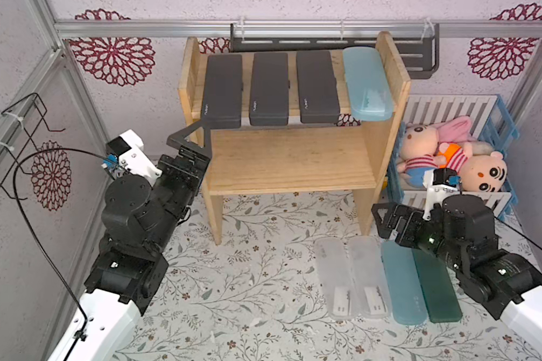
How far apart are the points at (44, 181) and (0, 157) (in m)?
0.20
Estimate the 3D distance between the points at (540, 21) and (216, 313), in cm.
104.0
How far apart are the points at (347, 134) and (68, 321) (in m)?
0.80
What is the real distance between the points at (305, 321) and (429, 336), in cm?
27.7
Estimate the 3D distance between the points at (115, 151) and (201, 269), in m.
0.48
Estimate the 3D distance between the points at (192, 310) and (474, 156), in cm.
81.5
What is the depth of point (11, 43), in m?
0.84
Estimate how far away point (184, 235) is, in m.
1.06
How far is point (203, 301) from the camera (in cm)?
94.2
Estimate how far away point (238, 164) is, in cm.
93.5
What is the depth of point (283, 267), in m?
1.00
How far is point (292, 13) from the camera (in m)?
0.94
